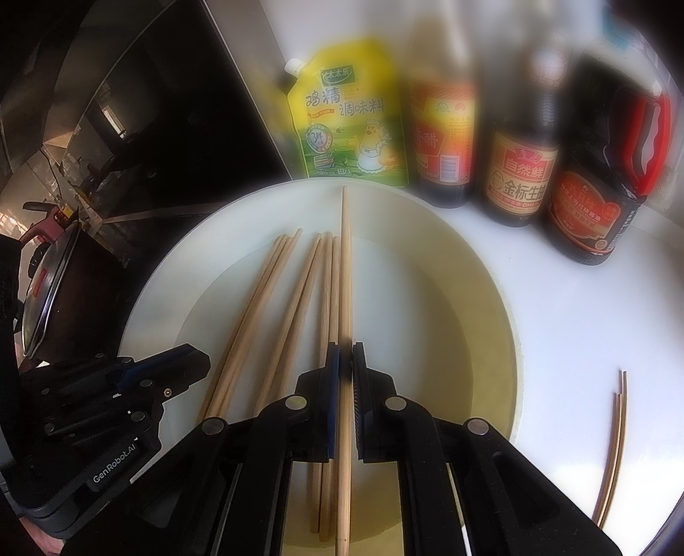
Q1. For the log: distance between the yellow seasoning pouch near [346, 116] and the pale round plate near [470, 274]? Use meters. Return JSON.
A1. {"estimate_m": 0.214}

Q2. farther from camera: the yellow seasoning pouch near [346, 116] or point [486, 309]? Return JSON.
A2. {"estimate": "yellow seasoning pouch near [346, 116]"}

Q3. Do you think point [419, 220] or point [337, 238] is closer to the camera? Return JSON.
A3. {"estimate": "point [419, 220]"}

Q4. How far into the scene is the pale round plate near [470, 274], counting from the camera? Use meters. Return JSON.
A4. {"estimate_m": 0.140}

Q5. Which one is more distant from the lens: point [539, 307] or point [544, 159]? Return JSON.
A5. {"estimate": "point [539, 307]"}

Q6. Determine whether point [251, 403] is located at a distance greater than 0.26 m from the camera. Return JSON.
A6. {"estimate": false}

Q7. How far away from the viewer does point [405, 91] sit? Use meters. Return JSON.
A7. {"estimate_m": 0.199}

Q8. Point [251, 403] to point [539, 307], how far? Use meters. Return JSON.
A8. {"estimate_m": 0.247}

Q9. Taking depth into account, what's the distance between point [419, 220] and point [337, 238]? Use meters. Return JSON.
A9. {"estimate_m": 0.084}

